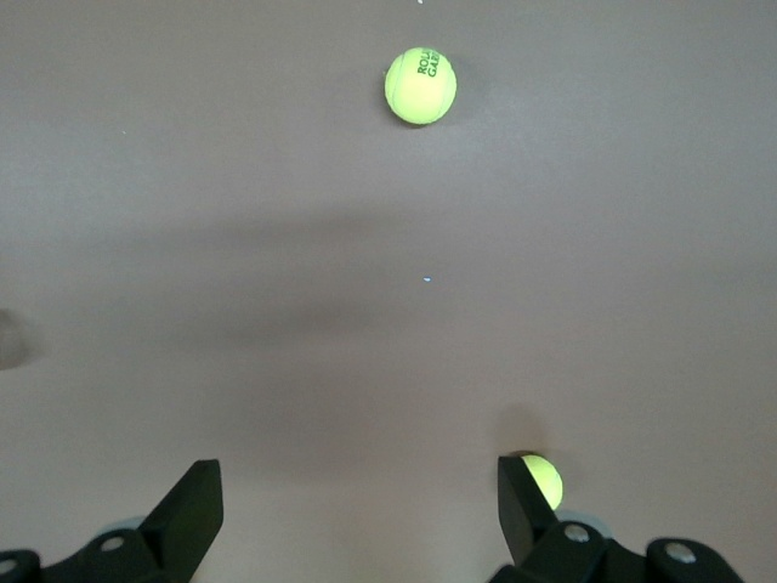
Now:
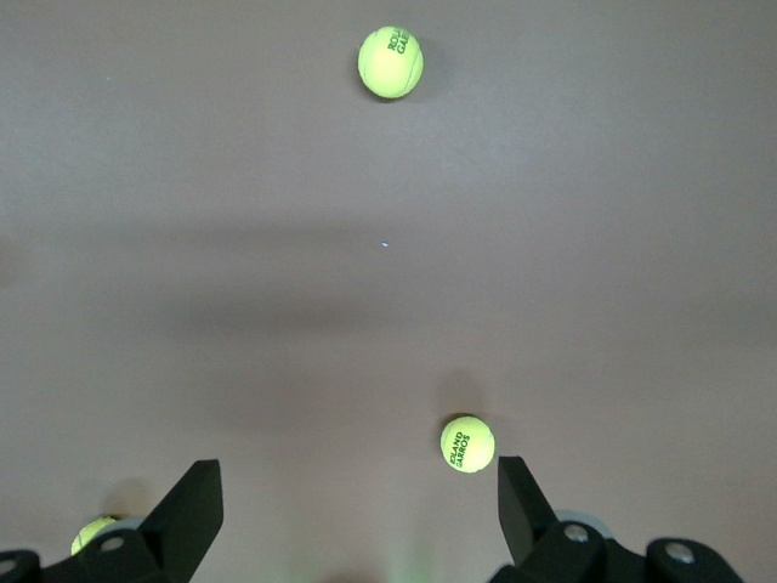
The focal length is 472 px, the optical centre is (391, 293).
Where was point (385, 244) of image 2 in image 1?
[427, 279]
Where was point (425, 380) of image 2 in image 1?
[481, 419]
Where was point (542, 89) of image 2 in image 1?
[588, 96]
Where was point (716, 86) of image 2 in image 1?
out of view
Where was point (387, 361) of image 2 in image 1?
[439, 401]
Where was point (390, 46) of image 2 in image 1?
[420, 70]
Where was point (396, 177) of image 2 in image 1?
[434, 207]
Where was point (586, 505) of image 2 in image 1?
hidden
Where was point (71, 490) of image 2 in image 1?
hidden
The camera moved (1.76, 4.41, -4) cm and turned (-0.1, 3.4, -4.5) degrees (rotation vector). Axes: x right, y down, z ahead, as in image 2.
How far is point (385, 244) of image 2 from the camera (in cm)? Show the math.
Same point in image 1: (427, 279)
Lens distortion: small
Corrected for the turn = (427, 279) rotated by (0.1, -3.4, 4.5) degrees = (400, 280)
Disparity in y = 280 − 244 = 36 px
Pixels from centre = 280 − 293 = -13 px
Depth = (focal length × move down − pixels from centre × move ahead) ÷ disparity = (472 × 4.41 − (-13) × (-4)) ÷ 36 = (2081.52 − 52) ÷ 36 = 2029.52 ÷ 36 = 56.4 cm
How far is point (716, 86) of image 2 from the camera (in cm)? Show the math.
Same point in image 1: out of view, so can't triangulate
Depth ≈ 53.1 cm
